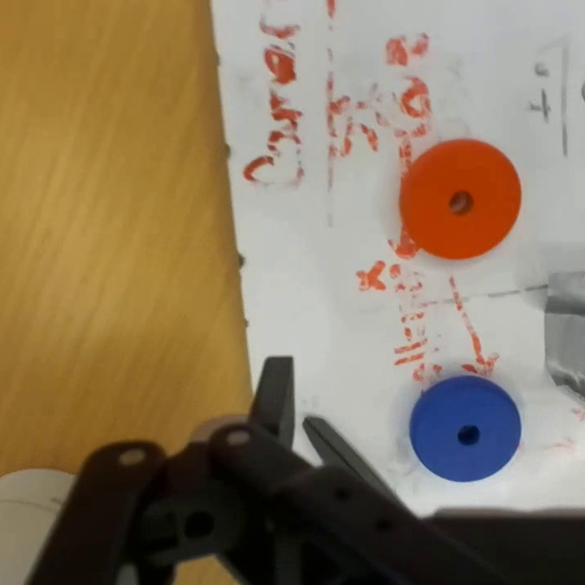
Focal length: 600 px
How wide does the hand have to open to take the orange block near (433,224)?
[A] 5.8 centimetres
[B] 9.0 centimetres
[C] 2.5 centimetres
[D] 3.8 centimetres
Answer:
[D]
